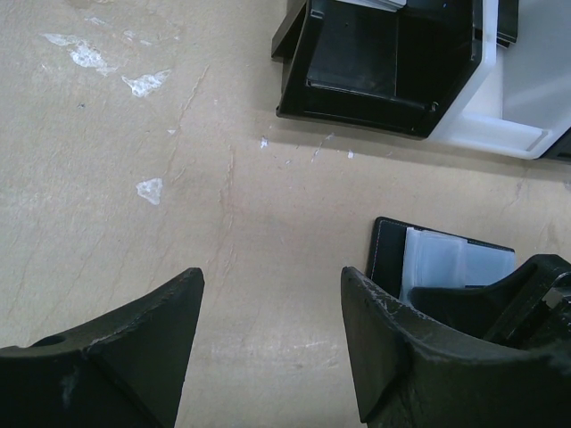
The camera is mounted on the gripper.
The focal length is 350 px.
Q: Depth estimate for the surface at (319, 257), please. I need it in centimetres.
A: Around 26.6 centimetres
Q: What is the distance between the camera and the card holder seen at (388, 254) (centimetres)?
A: Around 27.9 centimetres
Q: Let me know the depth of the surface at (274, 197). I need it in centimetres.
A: Around 25.5 centimetres
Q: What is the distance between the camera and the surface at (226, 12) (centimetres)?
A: Around 24.5 centimetres
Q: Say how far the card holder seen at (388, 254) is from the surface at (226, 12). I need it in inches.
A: Around 8.6 inches
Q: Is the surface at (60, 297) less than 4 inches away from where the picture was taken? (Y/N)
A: N
